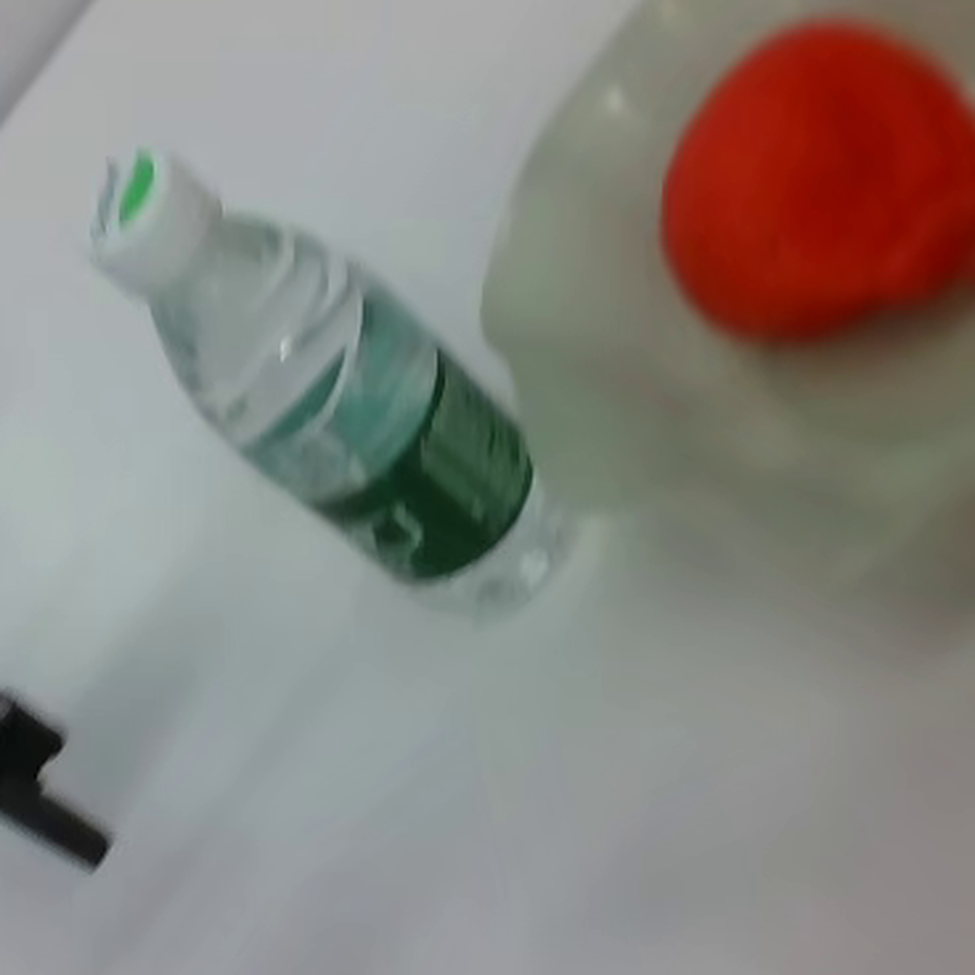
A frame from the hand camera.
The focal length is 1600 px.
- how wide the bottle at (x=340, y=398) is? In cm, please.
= 5.9
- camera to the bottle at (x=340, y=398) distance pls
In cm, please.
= 41.0
